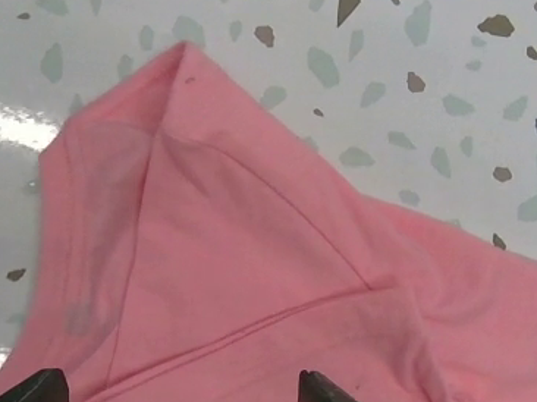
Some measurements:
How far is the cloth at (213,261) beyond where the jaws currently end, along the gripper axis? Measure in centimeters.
11.3cm
